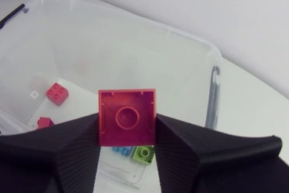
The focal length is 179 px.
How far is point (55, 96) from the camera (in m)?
0.31
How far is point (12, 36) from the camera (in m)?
0.22
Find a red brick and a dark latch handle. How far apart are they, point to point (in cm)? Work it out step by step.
Red brick: at (126, 115), depth ≈ 9.8 cm
Dark latch handle: at (213, 98), depth ≈ 16.9 cm
Offset across the image ≈ 8.8 cm
Depth offset = 16.9 - 9.8 = 7.1 cm
Straight-line distance = √(offset across the image² + depth offset²) = √(8.8² + 7.1²) = 11.3 cm
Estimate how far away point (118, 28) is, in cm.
23.5
